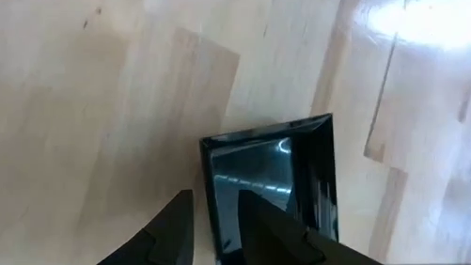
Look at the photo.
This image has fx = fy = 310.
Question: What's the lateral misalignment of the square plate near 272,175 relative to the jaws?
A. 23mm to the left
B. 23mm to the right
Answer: B

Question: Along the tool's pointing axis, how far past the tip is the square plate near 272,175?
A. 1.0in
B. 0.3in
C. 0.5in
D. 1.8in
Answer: A

